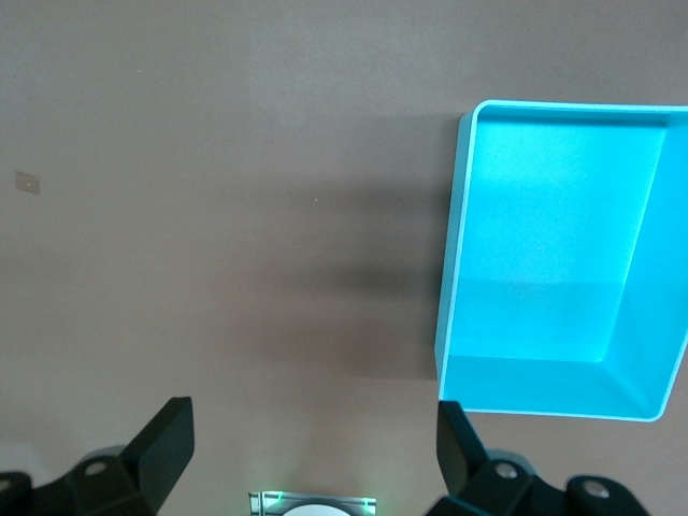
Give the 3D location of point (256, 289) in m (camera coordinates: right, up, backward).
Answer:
(-0.115, -0.038, -0.531)

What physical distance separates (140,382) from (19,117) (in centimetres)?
36.7

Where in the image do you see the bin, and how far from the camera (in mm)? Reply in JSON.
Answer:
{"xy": [462, 366], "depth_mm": 520}

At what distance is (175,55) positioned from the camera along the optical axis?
0.445 metres

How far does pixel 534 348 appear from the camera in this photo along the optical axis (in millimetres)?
531

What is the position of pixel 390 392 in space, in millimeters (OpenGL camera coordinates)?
(61, -183, -570)

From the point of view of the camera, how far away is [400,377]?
0.561 metres

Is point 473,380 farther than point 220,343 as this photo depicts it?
No

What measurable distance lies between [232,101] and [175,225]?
0.541 feet

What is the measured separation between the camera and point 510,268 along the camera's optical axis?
499 millimetres

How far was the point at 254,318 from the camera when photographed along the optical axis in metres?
0.545

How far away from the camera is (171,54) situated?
1.461 ft

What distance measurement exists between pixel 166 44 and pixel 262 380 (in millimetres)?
427

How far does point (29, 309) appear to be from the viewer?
56.2 centimetres

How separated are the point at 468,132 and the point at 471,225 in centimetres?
13.4

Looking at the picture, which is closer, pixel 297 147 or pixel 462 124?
pixel 462 124

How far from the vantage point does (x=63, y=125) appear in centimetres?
47.8

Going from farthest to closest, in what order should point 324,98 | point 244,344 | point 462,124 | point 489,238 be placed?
point 244,344 > point 489,238 > point 324,98 > point 462,124
